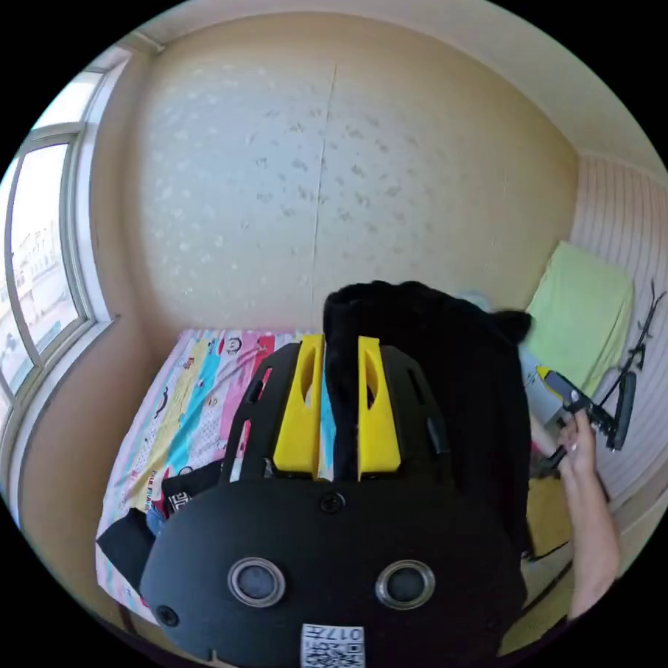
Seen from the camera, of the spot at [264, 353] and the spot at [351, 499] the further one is the spot at [264, 353].
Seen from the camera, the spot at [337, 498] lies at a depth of 0.047 meters.
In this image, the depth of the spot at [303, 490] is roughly 0.048 meters.
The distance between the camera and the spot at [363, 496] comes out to 0.046 meters.
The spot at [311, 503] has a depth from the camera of 0.045 meters.
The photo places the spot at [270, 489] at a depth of 0.048 meters.
